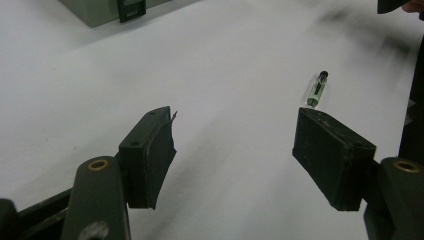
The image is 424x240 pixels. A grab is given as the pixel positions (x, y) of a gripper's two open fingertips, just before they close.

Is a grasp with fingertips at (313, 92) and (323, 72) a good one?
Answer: No

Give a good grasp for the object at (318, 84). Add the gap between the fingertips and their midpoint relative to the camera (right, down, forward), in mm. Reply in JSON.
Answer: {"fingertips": [[301, 80], [330, 98]], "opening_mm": 32, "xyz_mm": [103, -30, 214]}

